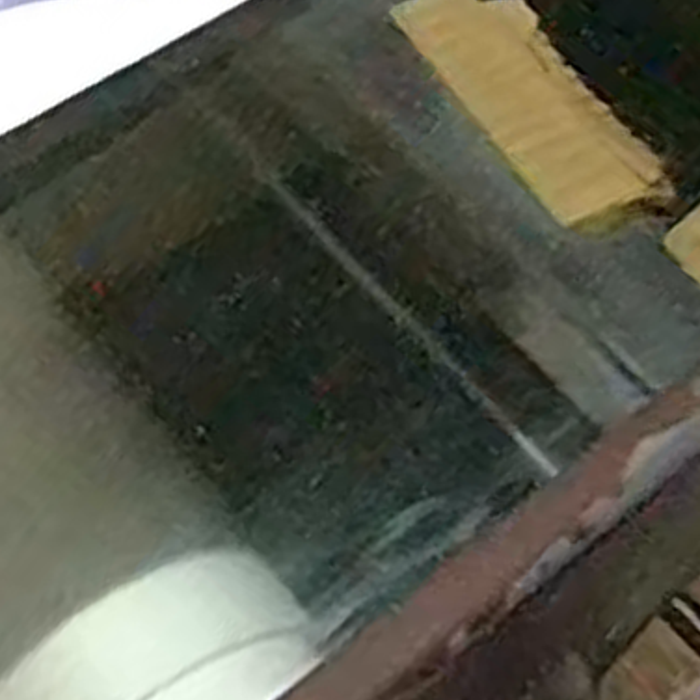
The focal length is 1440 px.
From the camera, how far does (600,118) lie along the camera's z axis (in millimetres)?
414

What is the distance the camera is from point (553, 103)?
1.364ft

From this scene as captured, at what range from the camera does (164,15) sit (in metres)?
0.439

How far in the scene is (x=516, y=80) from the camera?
1.378 feet

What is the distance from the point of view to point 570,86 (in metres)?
0.420

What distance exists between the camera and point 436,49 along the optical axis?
42.4cm

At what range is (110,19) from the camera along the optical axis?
443 mm
